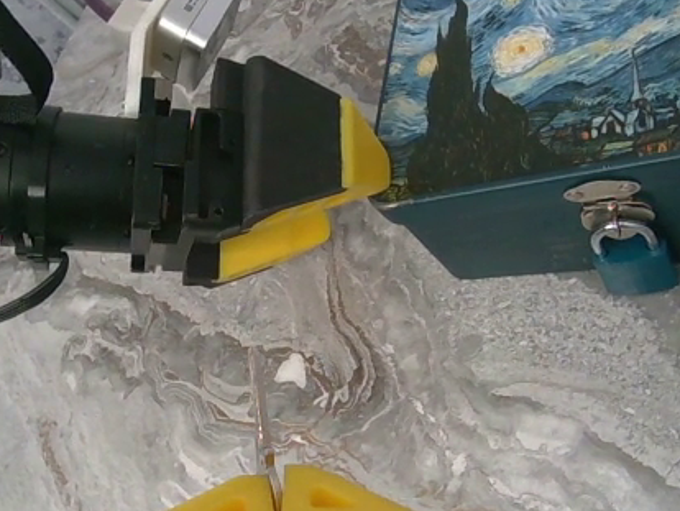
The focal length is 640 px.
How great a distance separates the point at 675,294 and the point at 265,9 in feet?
1.306

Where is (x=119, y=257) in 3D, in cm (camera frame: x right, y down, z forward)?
(-17.2, 0.1, 48.5)

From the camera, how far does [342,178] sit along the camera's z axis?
0.224 m

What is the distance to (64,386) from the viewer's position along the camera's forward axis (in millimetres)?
448

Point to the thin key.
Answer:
(263, 418)

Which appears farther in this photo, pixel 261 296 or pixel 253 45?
pixel 253 45

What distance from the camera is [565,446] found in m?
0.252

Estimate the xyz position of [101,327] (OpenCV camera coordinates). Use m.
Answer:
(-0.175, 0.053, 0.454)

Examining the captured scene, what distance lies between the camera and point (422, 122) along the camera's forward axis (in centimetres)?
26.4

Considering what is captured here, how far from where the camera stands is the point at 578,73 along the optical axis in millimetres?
233

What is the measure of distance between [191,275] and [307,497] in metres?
0.234

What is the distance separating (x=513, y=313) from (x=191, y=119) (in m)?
0.161

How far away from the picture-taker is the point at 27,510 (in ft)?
1.336

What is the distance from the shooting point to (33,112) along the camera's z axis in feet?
0.740

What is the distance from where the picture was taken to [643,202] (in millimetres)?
225

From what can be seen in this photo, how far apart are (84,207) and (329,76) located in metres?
0.247

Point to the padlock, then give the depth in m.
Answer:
[634, 265], 0.245 m

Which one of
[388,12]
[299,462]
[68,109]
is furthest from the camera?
[68,109]

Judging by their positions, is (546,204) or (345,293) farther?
(345,293)
